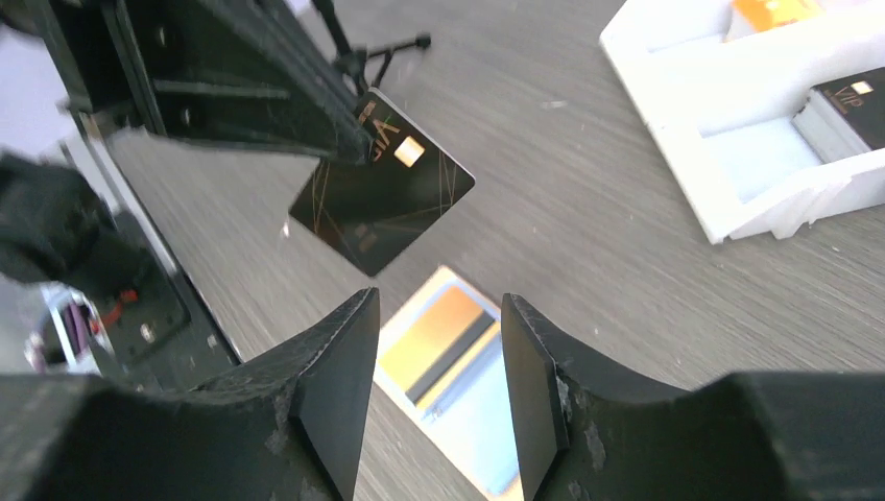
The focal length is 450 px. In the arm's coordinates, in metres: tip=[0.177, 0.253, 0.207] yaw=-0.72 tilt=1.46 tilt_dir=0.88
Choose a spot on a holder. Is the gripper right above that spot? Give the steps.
Holder: pixel (474, 401)
Where the gripper would land: (507, 425)
Offset right in the image ≈ -0.022 m
Offset up in the image ≈ 0.016 m
Image right, in the arm's axes = (cos(yaw), sin(yaw)) = (cos(-0.72), sin(-0.72)) = (0.752, -0.659)
Image up, in the arm's axes = (-sin(yaw), cos(yaw)) = (0.659, 0.752)
Move = offset right × image right + offset up × image up = -0.022 × (0.752, -0.659) + 0.016 × (0.659, 0.752) = (-0.006, 0.027) m
Target = tip + move = (0.177, 0.253) + (-0.006, 0.027) = (0.171, 0.280) m
Distance to move = √((-0.006)² + 0.027²) = 0.028 m
Lined up (within 0.02 m)? 0.028 ≥ 0.02, so no
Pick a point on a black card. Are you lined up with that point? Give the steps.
Black card: pixel (381, 199)
Where the gripper would land: (507, 425)
Offset right in the image ≈ -0.027 m
Offset up in the image ≈ 0.055 m
Image right, in the arm's axes = (cos(yaw), sin(yaw)) = (cos(-0.72), sin(-0.72)) = (0.752, -0.659)
Image up, in the arm's axes = (-sin(yaw), cos(yaw)) = (0.659, 0.752)
Move = offset right × image right + offset up × image up = -0.027 × (0.752, -0.659) + 0.055 × (0.659, 0.752) = (0.016, 0.059) m
Target = tip + move = (0.177, 0.253) + (0.016, 0.059) = (0.193, 0.312) m
Distance to move = √(0.016² + 0.059²) = 0.061 m
Lined up (within 0.02 m)? 0.061 ≥ 0.02, so no
